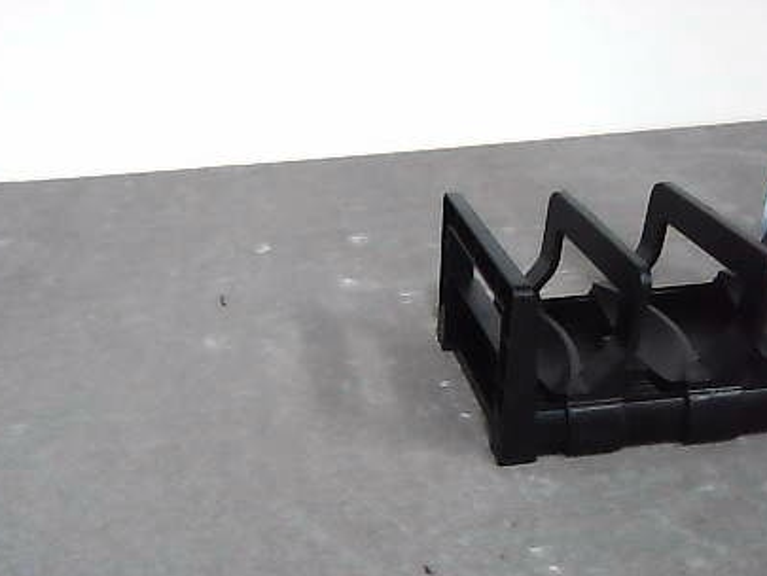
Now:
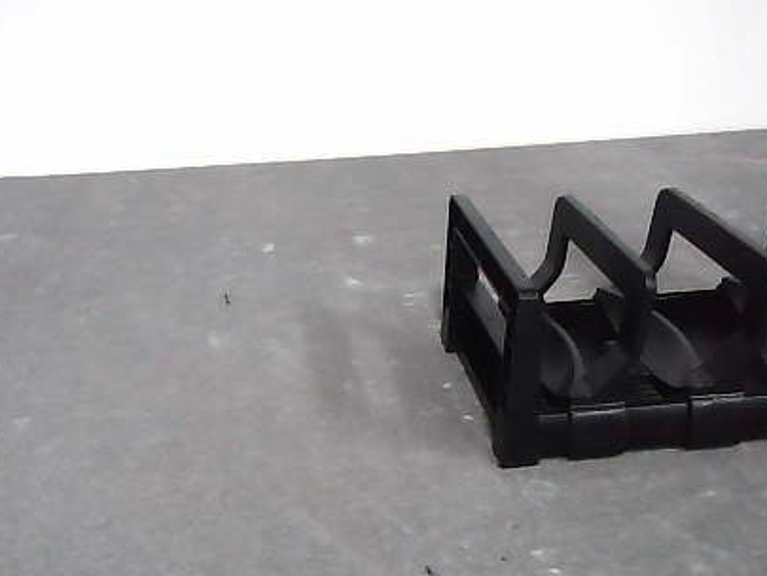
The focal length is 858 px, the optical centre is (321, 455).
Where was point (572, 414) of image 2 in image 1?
[570, 410]
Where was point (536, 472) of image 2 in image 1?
[534, 469]
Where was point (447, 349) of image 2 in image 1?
[444, 347]
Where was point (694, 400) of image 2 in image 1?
[691, 395]
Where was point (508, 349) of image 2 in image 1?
[504, 347]
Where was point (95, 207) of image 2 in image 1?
[91, 211]
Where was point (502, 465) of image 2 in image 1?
[500, 463]
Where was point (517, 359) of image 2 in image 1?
[514, 356]
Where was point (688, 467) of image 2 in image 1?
[686, 461]
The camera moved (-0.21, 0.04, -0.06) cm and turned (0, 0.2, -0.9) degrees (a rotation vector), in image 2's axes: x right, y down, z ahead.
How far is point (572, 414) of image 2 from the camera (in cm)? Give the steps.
In image 1: (570, 410)
Lens distortion: small
Without the rotation = (570, 410) rotated by (0, -0.2, 0.9) degrees = (567, 414)
Disparity in x = 567 - 572 = -5 px, too small to triangulate
Depth ≈ 35.4 cm
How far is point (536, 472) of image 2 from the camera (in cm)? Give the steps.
In image 1: (534, 469)
Lens distortion: small
Without the rotation = (534, 469) rotated by (0, -0.2, 0.9) degrees = (531, 472)
Disparity in x = 531 - 536 = -5 px, too small to triangulate
Depth ≈ 35.5 cm
